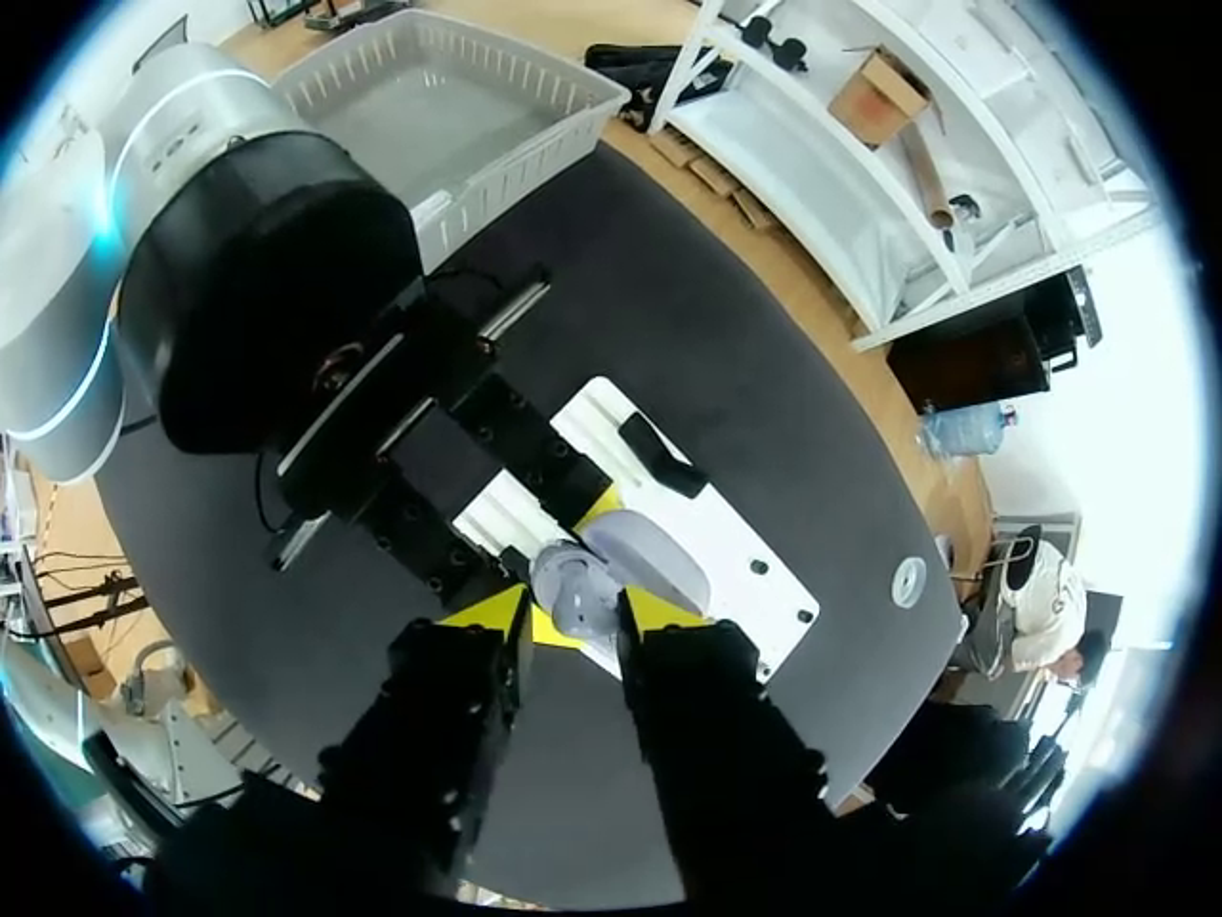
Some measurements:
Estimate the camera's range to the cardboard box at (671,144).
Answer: 1.181 meters from the camera.
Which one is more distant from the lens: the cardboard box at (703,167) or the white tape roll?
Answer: It would be the cardboard box.
